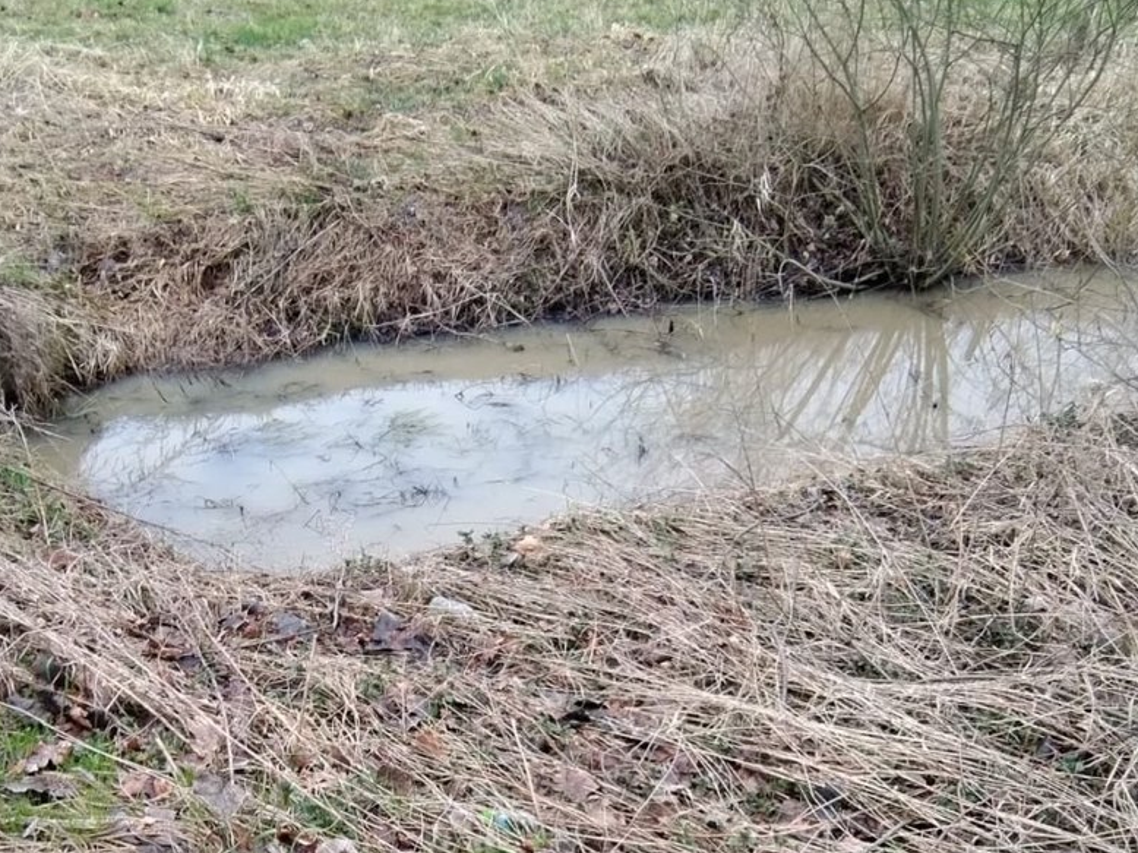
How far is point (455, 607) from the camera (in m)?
4.477
